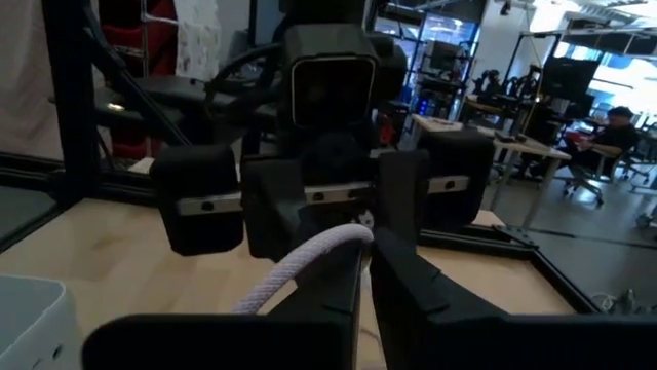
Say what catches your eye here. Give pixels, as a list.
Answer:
- USB cable (322, 243)

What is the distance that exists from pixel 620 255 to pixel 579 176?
1460mm

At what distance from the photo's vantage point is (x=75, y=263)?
14.52 inches

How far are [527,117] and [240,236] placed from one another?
3.566 meters

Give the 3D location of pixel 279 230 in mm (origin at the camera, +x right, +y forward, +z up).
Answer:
(-25, 158, -22)

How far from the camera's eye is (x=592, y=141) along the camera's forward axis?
3838 millimetres

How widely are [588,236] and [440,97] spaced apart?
7.614 feet

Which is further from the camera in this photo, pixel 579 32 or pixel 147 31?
pixel 579 32

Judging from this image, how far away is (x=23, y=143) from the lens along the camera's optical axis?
5.967 feet

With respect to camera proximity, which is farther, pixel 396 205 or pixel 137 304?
pixel 137 304

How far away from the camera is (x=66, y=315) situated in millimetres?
157

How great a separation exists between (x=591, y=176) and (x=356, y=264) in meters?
4.867

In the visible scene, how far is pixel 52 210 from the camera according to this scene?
44.8 cm

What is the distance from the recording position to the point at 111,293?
340 mm

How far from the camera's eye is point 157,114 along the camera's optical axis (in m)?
0.455

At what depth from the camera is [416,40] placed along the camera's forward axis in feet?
14.594

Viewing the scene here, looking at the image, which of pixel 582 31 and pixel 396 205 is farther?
pixel 582 31

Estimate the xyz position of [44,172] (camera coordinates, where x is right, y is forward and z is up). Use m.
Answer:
(-0.441, 0.500, 0.019)
